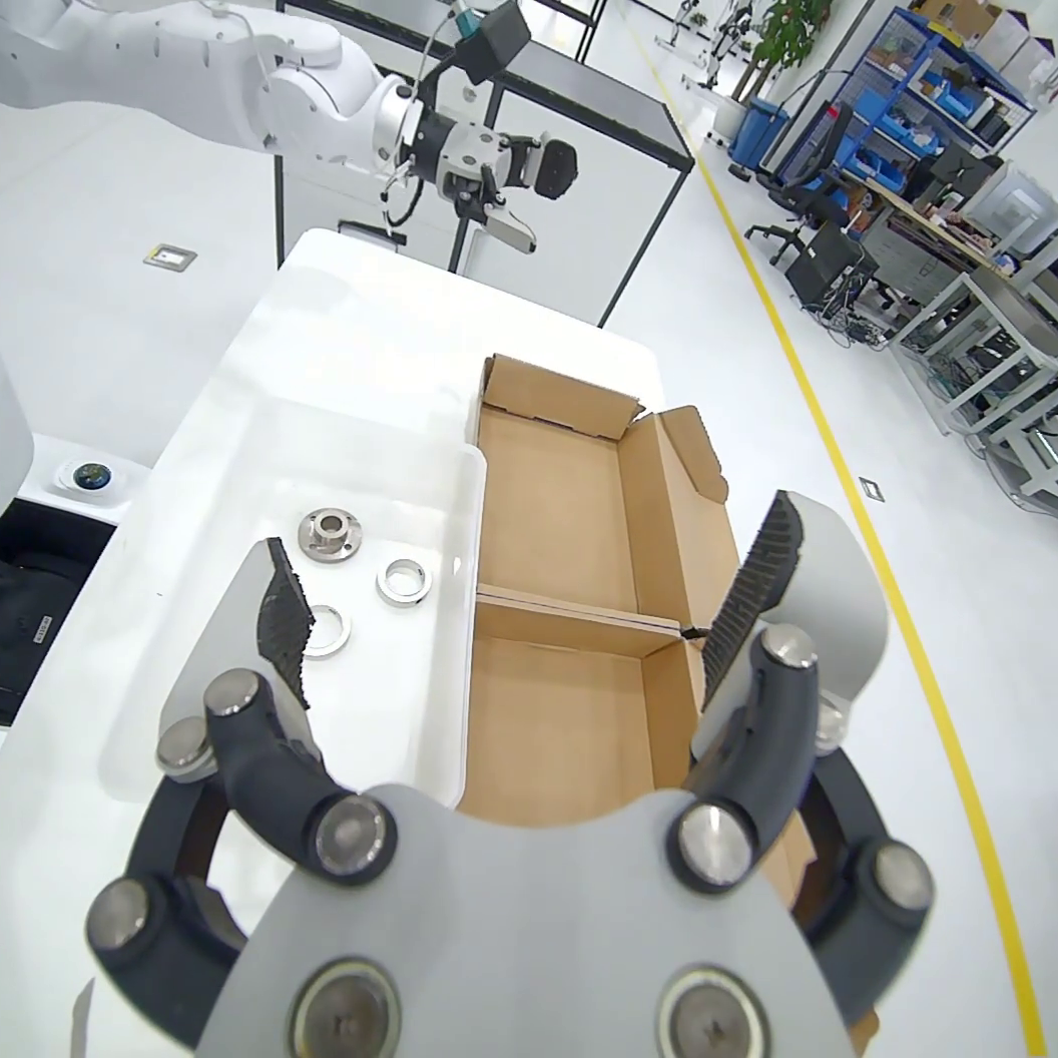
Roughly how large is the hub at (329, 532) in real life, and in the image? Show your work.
Physical size ≈ 5.1 cm
Opposite edges: (329, 508), (329, 563)
Apparent size = 563 − 508 = 55 px
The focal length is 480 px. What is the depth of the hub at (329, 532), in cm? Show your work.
Depth = focal length × physical size ÷ apparent size = 480 × 5.1 ÷ 55 = 44.5 cm
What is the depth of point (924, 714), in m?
1.560
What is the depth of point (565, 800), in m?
0.401
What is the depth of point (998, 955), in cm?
115.8
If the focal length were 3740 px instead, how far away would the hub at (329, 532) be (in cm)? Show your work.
Depth = focal length × physical size ÷ apparent size = 3740 × 5.1 ÷ 55 = 346.8 cm
